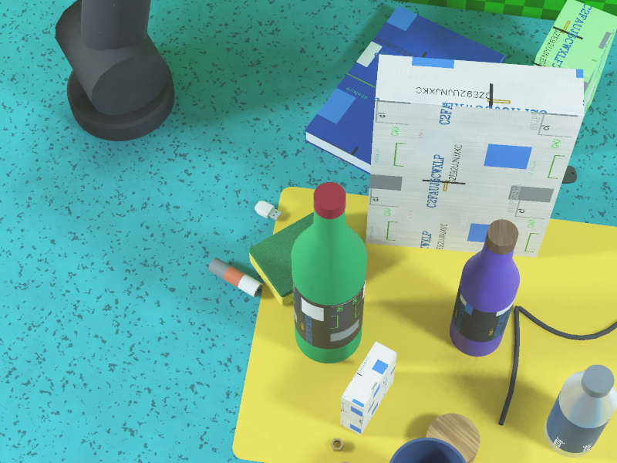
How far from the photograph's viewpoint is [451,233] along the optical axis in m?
1.360

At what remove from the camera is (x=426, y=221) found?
1.341 metres

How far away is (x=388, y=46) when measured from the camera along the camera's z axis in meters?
1.517

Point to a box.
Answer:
(469,150)

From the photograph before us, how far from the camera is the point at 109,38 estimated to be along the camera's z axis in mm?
1353

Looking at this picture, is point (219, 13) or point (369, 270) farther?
point (219, 13)

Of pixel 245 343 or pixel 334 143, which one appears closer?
pixel 245 343

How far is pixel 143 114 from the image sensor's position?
145.5 centimetres

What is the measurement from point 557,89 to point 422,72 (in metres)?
0.132

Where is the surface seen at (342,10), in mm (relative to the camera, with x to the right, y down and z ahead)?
(46, -295, 1577)

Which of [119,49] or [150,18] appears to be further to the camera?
[150,18]

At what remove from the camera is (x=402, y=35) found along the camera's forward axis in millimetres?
1526

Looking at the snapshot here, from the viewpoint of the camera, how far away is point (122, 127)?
144.9 cm

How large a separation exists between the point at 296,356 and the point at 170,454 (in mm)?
177

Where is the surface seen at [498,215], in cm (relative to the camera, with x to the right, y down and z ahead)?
(21.2, -1.8, 131.5)

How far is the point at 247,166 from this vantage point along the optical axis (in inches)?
57.38

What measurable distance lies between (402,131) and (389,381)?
0.281 metres

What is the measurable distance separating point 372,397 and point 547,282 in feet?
0.906
